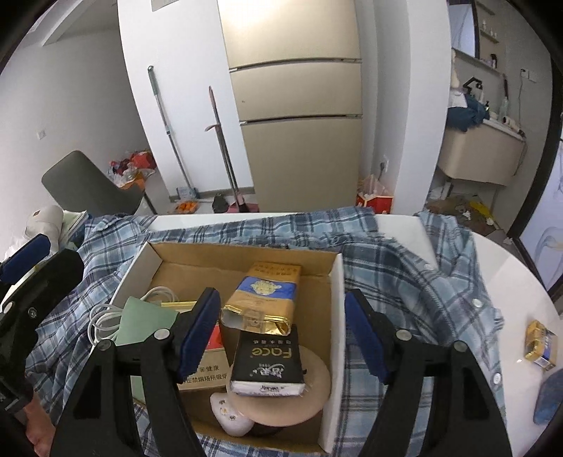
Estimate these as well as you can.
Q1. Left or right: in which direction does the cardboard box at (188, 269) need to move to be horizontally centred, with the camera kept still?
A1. right

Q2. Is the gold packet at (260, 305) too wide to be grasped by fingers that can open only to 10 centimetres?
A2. No.

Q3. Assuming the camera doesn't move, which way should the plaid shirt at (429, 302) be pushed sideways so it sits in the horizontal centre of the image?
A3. left

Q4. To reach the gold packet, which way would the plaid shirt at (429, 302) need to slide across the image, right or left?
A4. left

